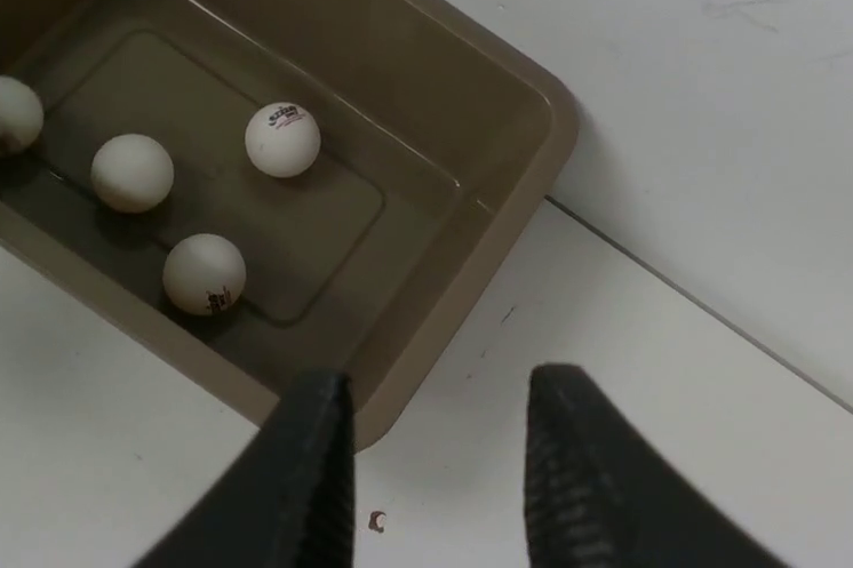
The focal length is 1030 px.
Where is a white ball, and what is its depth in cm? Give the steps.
Pixel: (129, 164)
Edges: (90, 173), (173, 173)
Apparent size = 173 - 90 = 83 px
Physical size ≈ 3.9 cm
Depth = focal length · physical size / apparent size = 1030 · 3.9 / 83 = 48.4 cm
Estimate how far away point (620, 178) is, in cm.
54.6
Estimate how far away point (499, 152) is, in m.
0.538
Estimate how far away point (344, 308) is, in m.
0.530
